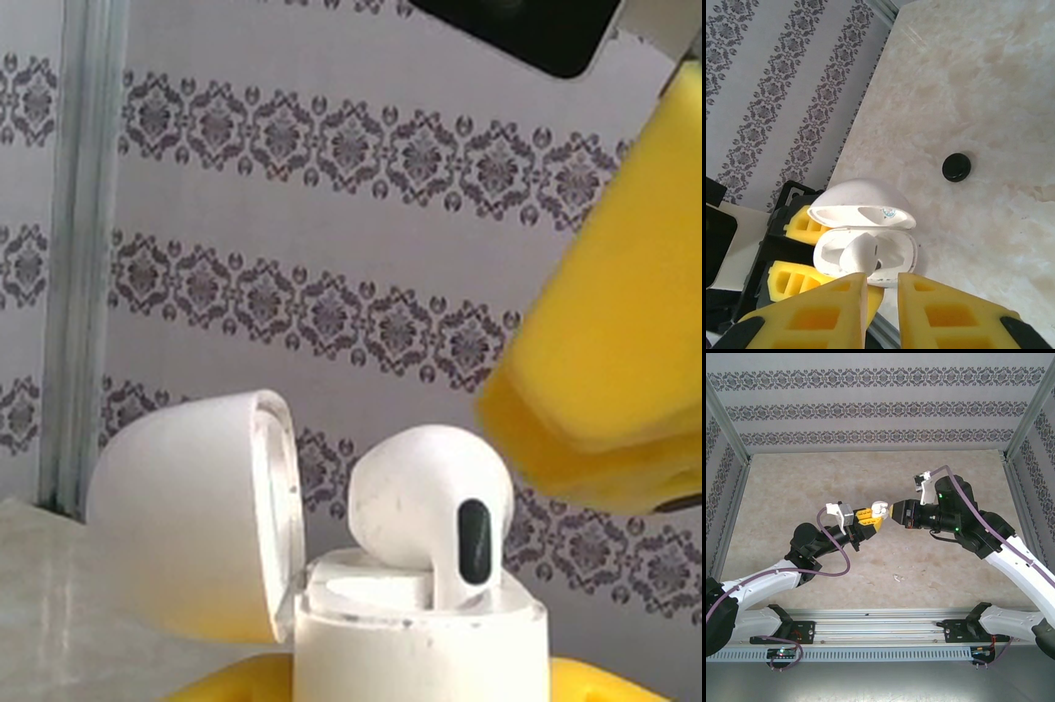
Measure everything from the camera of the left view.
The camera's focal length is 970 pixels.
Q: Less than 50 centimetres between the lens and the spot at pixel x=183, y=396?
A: No
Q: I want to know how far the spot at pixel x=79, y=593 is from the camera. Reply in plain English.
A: Roughly 71.2 centimetres.
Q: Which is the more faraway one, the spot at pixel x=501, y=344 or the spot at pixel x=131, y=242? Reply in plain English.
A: Looks like the spot at pixel x=131, y=242.
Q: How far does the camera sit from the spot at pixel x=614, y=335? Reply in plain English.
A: 10.2 centimetres or so.
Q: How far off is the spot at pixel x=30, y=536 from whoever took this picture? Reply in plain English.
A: Maybe 79.2 centimetres.
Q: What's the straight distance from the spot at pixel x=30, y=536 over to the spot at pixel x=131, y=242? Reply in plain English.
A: Just about 25.9 centimetres.
